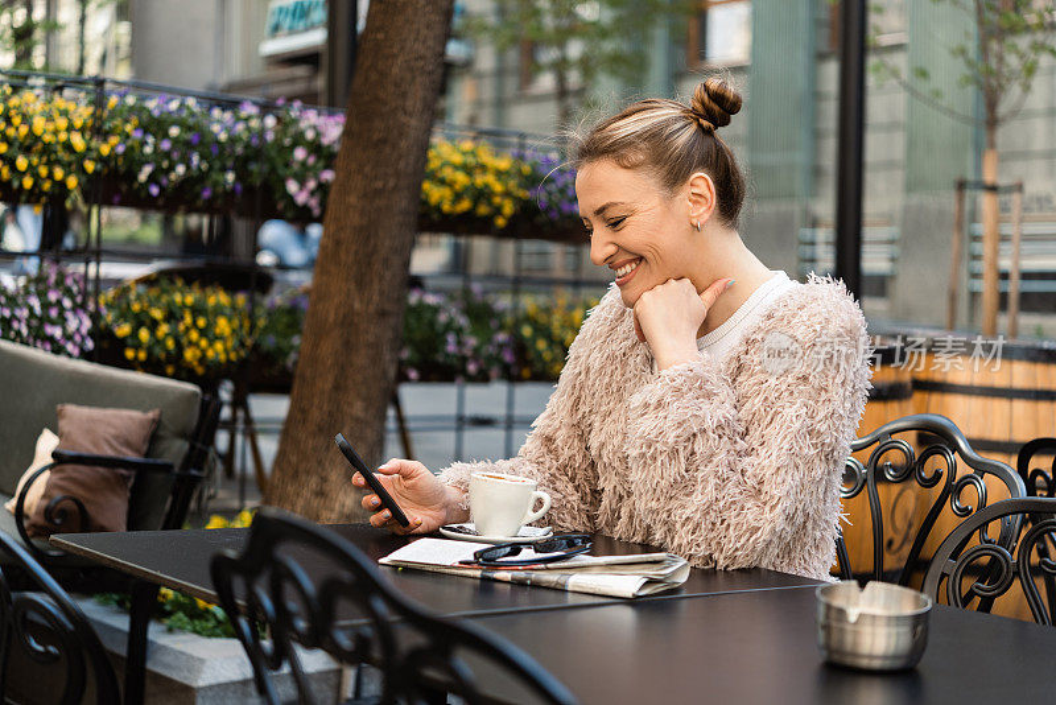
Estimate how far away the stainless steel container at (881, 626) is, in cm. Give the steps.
Edge pixels: (817, 624), (929, 624)
Physical span ≈ 12.4 cm
Apparent span = 929 - 817 = 112 px
Focal length ≈ 1280 px
Depth = focal length · physical span / apparent span = 1280 · 12.4 / 112 = 141.7 cm
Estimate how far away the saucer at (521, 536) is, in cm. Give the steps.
Edge pixels: (437, 531), (551, 535)
Physical span ≈ 18.4 cm
Apparent span = √((551 - 437)² + (535 - 531)²) = 114 px
Depth = focal length · physical span / apparent span = 1280 · 18.4 / 114 = 206.6 cm
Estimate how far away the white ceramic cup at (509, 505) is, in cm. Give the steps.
Edge pixels: (469, 505), (550, 505)
Physical span ≈ 12.9 cm
Apparent span = 550 - 469 = 81 px
Depth = focal length · physical span / apparent span = 1280 · 12.9 / 81 = 203.9 cm
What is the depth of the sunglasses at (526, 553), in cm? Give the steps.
Edge pixels: (460, 563), (592, 543)
Physical span ≈ 19.9 cm
Apparent span = √((592 - 460)² + (563 - 543)²) = 134 px
Depth = focal length · physical span / apparent span = 1280 · 19.9 / 134 = 190.1 cm
